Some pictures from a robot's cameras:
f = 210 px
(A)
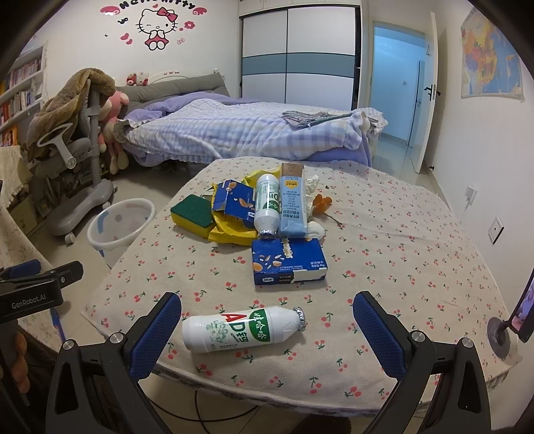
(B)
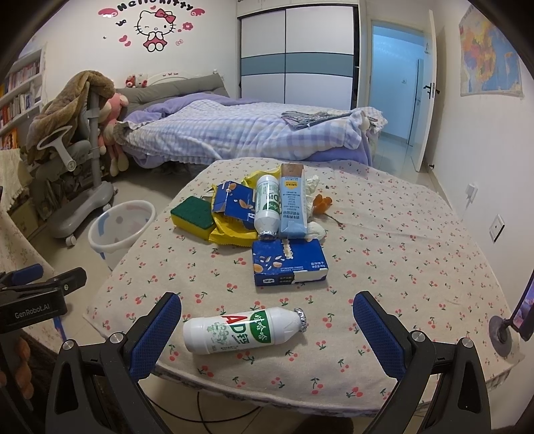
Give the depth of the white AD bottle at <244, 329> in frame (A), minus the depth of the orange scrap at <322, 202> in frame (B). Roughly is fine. -202 millimetres
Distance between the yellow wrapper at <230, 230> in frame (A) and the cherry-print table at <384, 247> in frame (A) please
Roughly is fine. About 254 millimetres
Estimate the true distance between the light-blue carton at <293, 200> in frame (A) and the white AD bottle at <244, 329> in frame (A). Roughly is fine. About 184 millimetres
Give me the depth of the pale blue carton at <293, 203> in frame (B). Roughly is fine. About 282 millimetres
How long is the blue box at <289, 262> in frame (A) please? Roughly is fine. About 92 millimetres
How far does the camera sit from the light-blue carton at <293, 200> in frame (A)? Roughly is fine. About 284 millimetres
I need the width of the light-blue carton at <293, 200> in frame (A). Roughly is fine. About 36 millimetres
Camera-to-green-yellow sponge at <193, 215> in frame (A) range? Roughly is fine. About 314 millimetres
